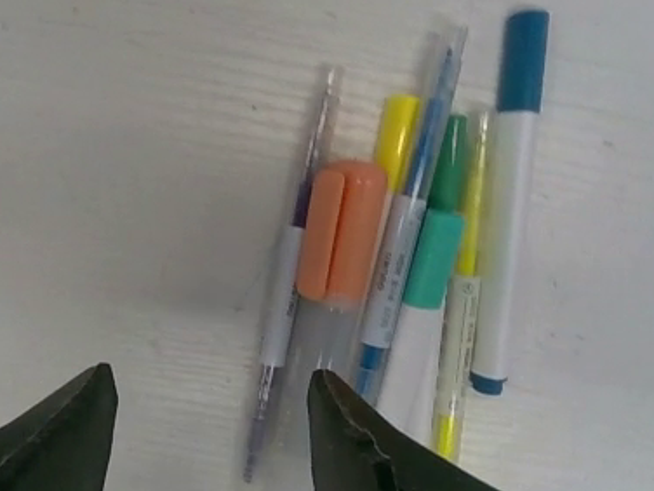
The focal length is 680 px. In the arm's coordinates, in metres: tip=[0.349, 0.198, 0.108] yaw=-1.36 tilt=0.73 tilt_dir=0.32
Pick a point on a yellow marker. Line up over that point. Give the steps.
Yellow marker: at (456, 350)
Going straight down, the gripper lands at: (248, 315)
Error right in the picture ~ 0.071 m
Error up in the picture ~ -0.010 m
Picture right, in the arm's axes = (cos(yaw), sin(yaw)) = (cos(-1.36), sin(-1.36)) = (0.209, -0.978)
Picture up, in the arm's axes = (-sin(yaw), cos(yaw)) = (0.978, 0.209)
Move = error right * picture right + error up * picture up = 0.071 * (0.209, -0.978) + (-0.010) * (0.978, 0.209) = (0.005, -0.072) m
New position = tip + move = (0.349, 0.198) + (0.005, -0.072) = (0.354, 0.126) m
Length of the move = sqrt(0.005**2 + (-0.072)**2) = 0.072 m
Lined up already (within 0.02 m)? 0.072 >= 0.02, so no
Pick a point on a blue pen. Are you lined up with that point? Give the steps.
Blue pen: at (406, 213)
Going straight down, the gripper lands at: (248, 315)
Error right in the picture ~ 0.051 m
Error up in the picture ~ 0.036 m
Picture right, in the arm's axes = (cos(yaw), sin(yaw)) = (cos(-1.36), sin(-1.36)) = (0.209, -0.978)
Picture up, in the arm's axes = (-sin(yaw), cos(yaw)) = (0.978, 0.209)
Move = error right * picture right + error up * picture up = 0.051 * (0.209, -0.978) + 0.036 * (0.978, 0.209) = (0.046, -0.042) m
New position = tip + move = (0.349, 0.198) + (0.046, -0.042) = (0.395, 0.156) m
Length of the move = sqrt(0.046**2 + (-0.042)**2) = 0.062 m
Lined up (within 0.02 m)? 0.062 >= 0.02, so no
